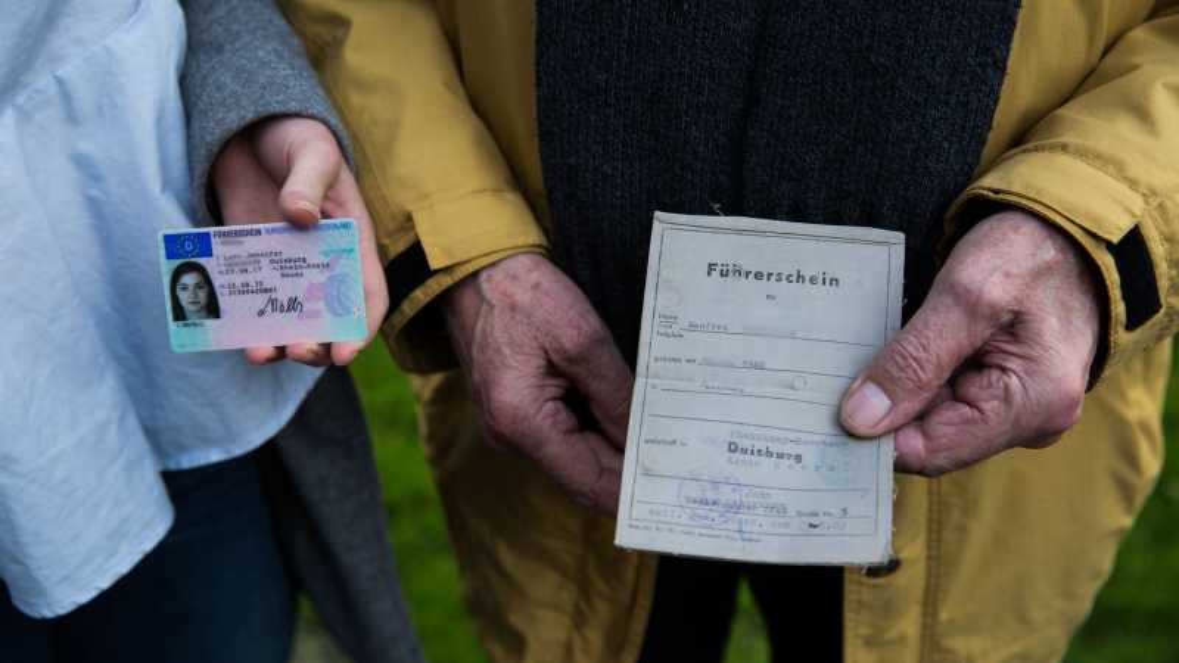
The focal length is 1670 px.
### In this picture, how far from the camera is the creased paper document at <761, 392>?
71.3 cm or so.

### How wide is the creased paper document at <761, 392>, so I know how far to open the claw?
About 11.1 cm across.

